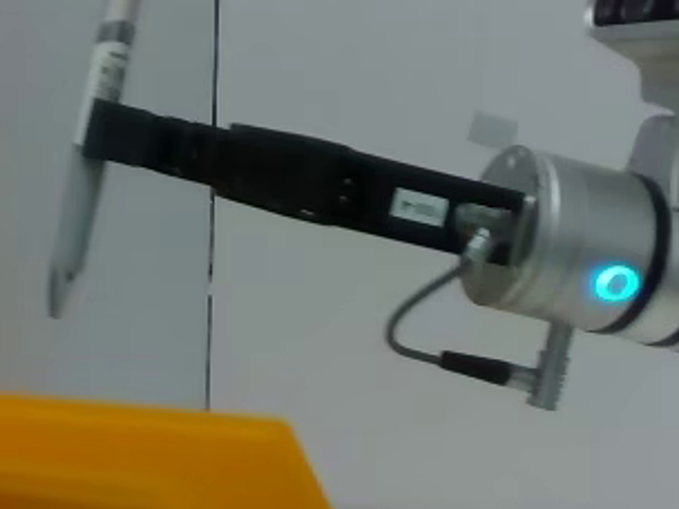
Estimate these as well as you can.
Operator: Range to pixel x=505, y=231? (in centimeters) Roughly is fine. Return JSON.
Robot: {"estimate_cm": 49}
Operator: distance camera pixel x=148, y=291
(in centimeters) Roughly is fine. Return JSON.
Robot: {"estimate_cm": 89}
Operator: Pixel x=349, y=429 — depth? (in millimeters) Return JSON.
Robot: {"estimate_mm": 936}
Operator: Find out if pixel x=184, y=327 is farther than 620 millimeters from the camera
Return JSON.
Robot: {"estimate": true}
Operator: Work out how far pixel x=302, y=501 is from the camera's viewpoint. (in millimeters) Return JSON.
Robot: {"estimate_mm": 609}
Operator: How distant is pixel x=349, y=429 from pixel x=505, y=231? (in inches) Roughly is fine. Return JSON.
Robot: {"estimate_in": 18}
